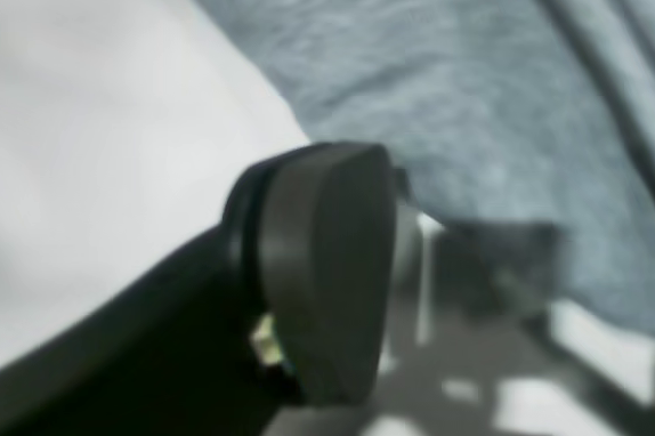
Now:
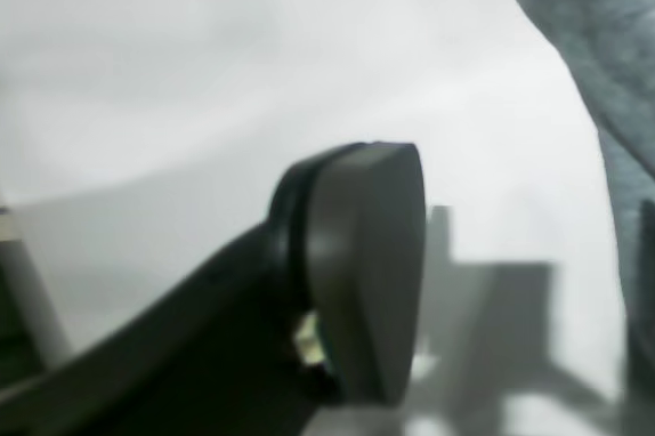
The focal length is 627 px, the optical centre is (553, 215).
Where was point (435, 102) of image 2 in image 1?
hidden
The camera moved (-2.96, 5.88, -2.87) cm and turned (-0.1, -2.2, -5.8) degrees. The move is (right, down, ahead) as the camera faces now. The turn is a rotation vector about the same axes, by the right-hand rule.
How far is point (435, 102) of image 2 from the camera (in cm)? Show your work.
Same point in image 1: hidden, so can't triangulate
Depth by eye ≈ 19.2 cm
